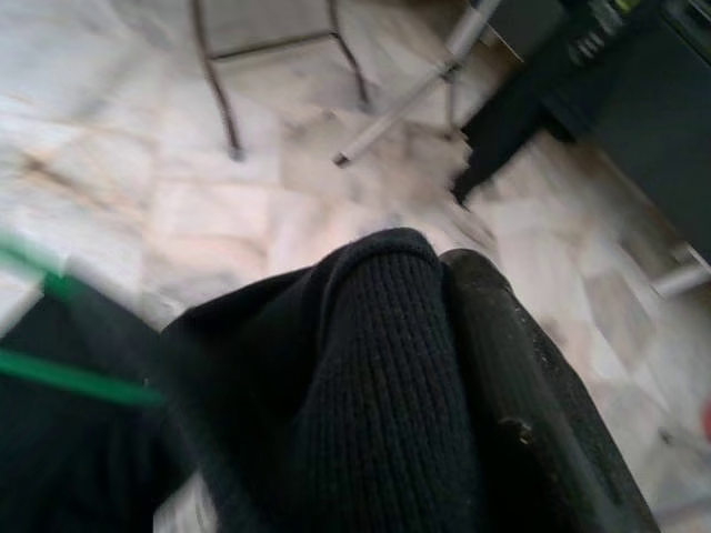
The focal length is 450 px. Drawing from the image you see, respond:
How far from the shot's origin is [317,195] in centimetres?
115.6

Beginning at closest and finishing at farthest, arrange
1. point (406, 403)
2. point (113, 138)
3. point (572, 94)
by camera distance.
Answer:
point (406, 403) < point (572, 94) < point (113, 138)

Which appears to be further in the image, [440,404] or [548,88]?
[548,88]

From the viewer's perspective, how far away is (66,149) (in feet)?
3.160

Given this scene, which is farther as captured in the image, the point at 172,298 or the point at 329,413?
the point at 172,298

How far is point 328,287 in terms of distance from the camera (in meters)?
0.076

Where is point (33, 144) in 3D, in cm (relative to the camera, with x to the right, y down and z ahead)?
(-67.7, -24.8, 94.3)

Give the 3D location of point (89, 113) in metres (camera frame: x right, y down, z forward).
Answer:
(-0.604, -0.338, 1.017)

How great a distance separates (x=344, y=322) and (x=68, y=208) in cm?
103.8

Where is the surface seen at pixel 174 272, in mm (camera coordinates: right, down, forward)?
(-376, 20, 936)

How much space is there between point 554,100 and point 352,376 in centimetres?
92.1

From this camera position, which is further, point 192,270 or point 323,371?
point 192,270

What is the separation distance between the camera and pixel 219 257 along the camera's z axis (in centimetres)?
98.3

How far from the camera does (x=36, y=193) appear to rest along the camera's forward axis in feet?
2.972

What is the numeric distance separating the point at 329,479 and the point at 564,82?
98.6cm

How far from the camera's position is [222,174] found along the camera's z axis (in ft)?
3.535

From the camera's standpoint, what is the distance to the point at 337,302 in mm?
72

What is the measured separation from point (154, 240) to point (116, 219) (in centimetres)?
9.0

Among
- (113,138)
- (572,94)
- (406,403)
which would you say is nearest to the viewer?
(406,403)

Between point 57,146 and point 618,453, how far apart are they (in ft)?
3.791

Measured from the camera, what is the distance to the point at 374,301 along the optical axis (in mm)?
67

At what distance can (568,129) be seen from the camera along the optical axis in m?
0.832

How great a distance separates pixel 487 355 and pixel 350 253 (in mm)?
27
